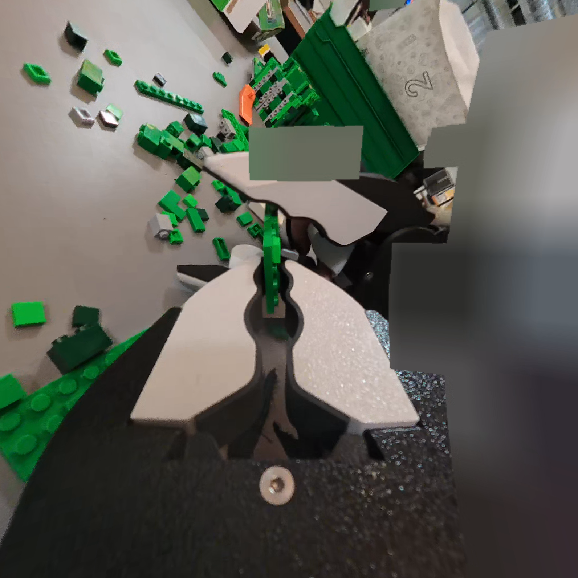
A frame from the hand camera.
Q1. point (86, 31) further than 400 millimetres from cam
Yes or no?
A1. No

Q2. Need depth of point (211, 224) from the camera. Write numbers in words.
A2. One hundred ninety-six millimetres

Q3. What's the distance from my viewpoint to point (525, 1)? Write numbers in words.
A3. Three thousand eight hundred two millimetres

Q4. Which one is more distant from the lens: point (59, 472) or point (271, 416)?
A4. Point (271, 416)

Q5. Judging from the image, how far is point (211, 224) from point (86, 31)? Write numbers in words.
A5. One hundred forty-eight millimetres

